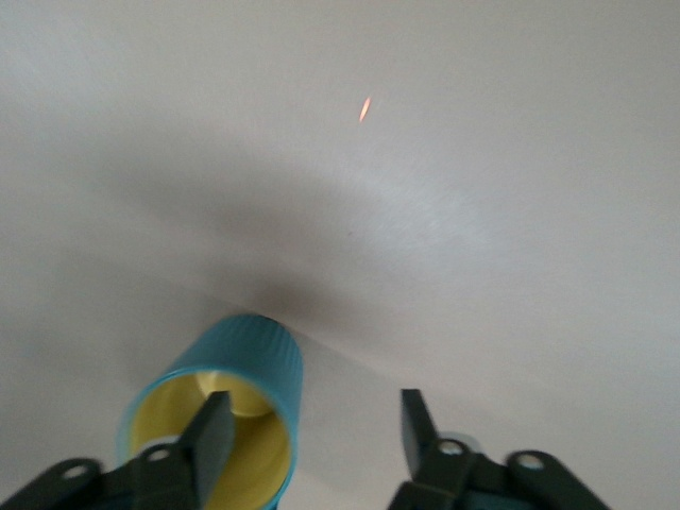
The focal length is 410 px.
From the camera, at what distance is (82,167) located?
0.25m

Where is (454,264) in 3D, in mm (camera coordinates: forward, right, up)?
(269, 73, -5)

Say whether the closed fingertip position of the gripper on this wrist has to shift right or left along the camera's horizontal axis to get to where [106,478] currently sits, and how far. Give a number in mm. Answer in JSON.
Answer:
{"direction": "left", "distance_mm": 52}

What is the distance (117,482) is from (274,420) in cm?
16.9

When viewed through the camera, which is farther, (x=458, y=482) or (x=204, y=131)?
(x=204, y=131)

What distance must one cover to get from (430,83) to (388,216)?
86 mm

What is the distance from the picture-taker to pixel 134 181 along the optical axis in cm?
25.6

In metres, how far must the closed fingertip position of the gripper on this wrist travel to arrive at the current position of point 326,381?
0.12

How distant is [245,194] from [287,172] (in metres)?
0.03

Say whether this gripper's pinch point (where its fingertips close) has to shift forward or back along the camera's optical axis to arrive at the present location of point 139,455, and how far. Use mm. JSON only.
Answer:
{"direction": "back", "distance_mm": 52}

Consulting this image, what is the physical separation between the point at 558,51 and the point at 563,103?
0.03 metres

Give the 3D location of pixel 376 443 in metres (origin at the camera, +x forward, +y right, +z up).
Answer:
(0.285, 0.024, -0.130)

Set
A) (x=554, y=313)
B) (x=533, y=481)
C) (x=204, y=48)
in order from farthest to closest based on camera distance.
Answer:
(x=554, y=313), (x=204, y=48), (x=533, y=481)

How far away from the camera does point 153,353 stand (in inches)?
10.70

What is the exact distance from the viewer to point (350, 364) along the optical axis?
277 mm

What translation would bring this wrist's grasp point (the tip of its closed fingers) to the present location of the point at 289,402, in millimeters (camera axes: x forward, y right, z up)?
(43, -16, -14)

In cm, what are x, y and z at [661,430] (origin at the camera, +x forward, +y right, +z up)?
(29.0, 22.7, -12.4)

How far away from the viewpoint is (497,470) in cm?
10.9

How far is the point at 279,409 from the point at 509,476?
119mm

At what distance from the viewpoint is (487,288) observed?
0.27m

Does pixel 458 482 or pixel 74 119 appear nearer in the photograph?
pixel 458 482

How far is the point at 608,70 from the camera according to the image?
25.4 cm

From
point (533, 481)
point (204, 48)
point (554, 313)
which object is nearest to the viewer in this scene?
point (533, 481)

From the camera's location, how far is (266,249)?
0.26 m

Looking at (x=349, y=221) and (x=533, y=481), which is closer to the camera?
(x=533, y=481)

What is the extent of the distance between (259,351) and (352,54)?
18.3cm

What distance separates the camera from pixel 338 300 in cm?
27.0
